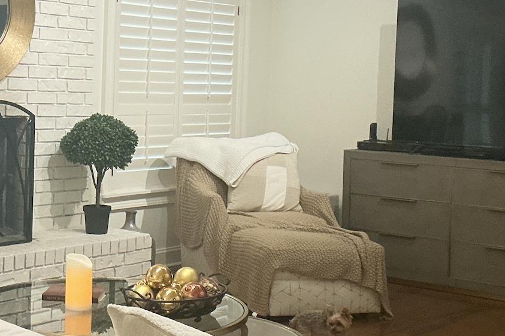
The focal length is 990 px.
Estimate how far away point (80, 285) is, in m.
3.395
